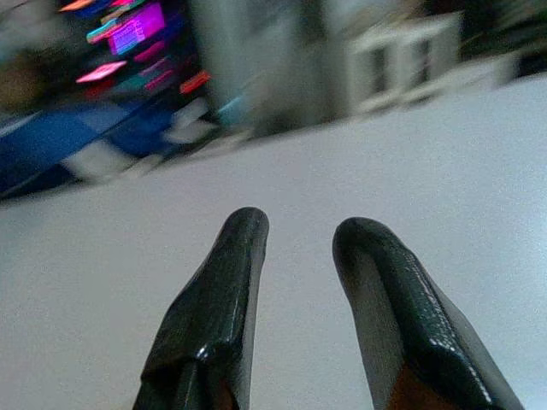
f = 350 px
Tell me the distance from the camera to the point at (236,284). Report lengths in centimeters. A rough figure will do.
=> Approximately 7cm
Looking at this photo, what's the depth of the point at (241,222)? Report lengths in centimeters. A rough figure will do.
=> Approximately 9cm
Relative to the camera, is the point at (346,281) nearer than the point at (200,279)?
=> No
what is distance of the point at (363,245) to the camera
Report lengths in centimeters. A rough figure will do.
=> Approximately 8cm
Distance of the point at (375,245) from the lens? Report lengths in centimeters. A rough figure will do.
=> Approximately 8cm
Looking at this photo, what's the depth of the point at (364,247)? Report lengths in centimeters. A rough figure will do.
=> Approximately 8cm
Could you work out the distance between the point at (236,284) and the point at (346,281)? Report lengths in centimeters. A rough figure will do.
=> Approximately 4cm
